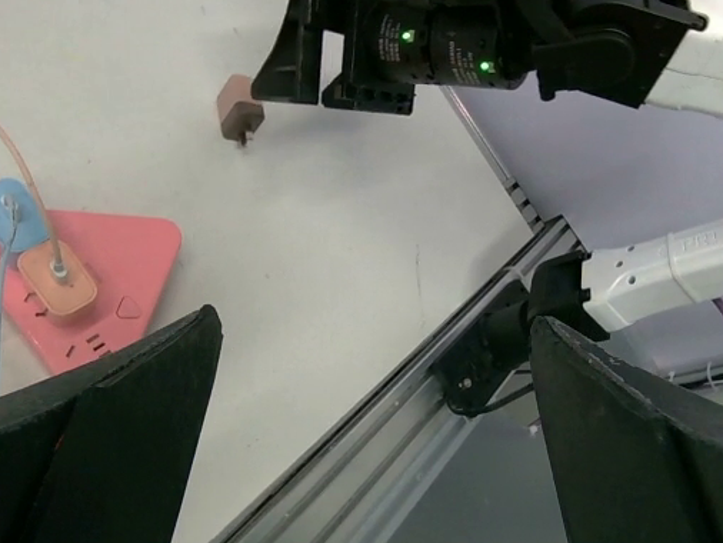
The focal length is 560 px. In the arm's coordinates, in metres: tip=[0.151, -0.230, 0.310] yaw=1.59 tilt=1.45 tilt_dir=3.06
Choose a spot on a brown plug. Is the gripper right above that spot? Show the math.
Brown plug: pixel (242, 113)
Where the gripper would land: (96, 473)
Error right in the image ≈ 0.031 m
Error up in the image ≈ 0.297 m
Image right, in the arm's axes = (cos(yaw), sin(yaw)) = (cos(1.59), sin(1.59)) = (-0.019, 1.000)
Image up, in the arm's axes = (-sin(yaw), cos(yaw)) = (-1.000, -0.019)
Move = error right × image right + error up × image up = 0.031 × (-0.019, 1.000) + 0.297 × (-1.000, -0.019) = (-0.298, 0.025) m
Target = tip + move = (0.151, -0.230) + (-0.298, 0.025) = (-0.147, -0.205) m
Distance to move = √((-0.298)² + 0.025²) = 0.299 m
Lined up (within 0.02 m)? 0.299 ≥ 0.02, so no
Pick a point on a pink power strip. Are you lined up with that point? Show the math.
Pink power strip: pixel (127, 252)
Where the gripper would land: (96, 473)
Error right in the image ≈ -0.025 m (measured in the arm's xy plane; from this camera angle, the point appears right of the landing spot)
Error up in the image ≈ 0.136 m
Image right, in the arm's axes = (cos(yaw), sin(yaw)) = (cos(1.59), sin(1.59)) = (-0.019, 1.000)
Image up, in the arm's axes = (-sin(yaw), cos(yaw)) = (-1.000, -0.019)
Move = error right × image right + error up × image up = -0.025 × (-0.019, 1.000) + 0.136 × (-1.000, -0.019) = (-0.136, -0.028) m
Target = tip + move = (0.151, -0.230) + (-0.136, -0.028) = (0.015, -0.258) m
Distance to move = √((-0.136)² + (-0.028)²) = 0.139 m
Lined up (within 0.02 m)? 0.139 ≥ 0.02, so no
